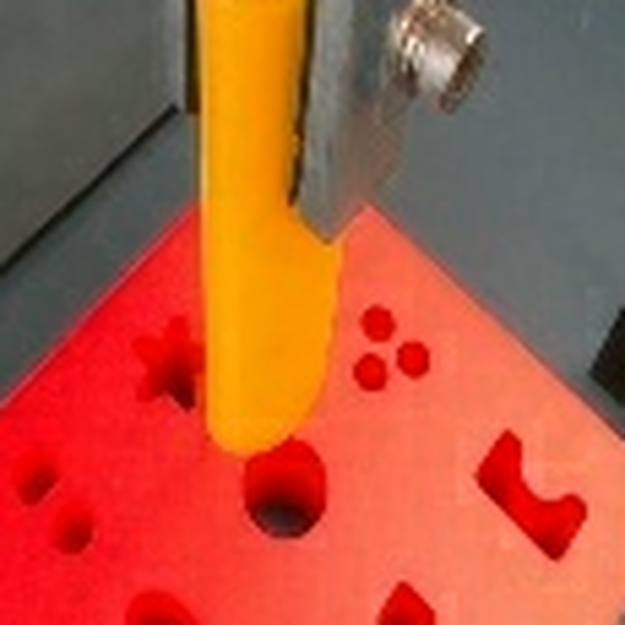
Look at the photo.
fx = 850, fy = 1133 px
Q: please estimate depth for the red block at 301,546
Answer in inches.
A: Close to 13.6 in.
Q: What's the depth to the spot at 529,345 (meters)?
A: The camera is 0.454 m from the spot at 529,345.
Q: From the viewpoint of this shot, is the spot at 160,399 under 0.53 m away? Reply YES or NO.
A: YES
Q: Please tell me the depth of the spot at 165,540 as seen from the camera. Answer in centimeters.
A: It's 34.1 cm away.
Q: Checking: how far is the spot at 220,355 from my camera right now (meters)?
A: 0.178 m.
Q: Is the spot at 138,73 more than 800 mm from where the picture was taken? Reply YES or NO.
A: NO
